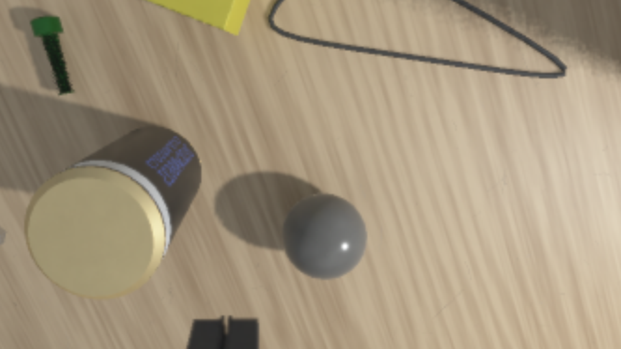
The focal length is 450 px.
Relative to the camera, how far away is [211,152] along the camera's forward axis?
0.316 m

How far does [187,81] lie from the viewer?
30.1cm

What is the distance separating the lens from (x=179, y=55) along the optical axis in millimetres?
296

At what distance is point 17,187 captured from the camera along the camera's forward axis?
1.015 ft

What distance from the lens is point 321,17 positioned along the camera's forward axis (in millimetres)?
298

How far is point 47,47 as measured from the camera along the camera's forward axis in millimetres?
273

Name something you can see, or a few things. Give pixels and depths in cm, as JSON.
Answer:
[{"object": "can", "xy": [112, 213], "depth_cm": 19.6}, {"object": "bolt", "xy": [55, 49], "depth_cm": 27.5}, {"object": "ball", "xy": [323, 236], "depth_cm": 28.1}]

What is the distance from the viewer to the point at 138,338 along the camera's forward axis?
1.149ft
